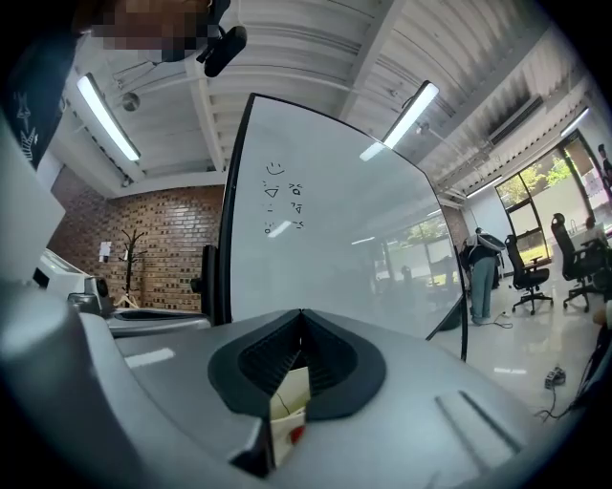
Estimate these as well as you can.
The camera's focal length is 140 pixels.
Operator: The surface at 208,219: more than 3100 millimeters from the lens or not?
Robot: no
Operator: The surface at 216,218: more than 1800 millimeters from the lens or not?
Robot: no
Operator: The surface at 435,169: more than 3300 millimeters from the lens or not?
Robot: no
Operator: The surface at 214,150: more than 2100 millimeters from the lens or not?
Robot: no
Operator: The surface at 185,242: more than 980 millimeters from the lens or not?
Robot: yes
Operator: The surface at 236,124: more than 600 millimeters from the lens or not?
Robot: yes
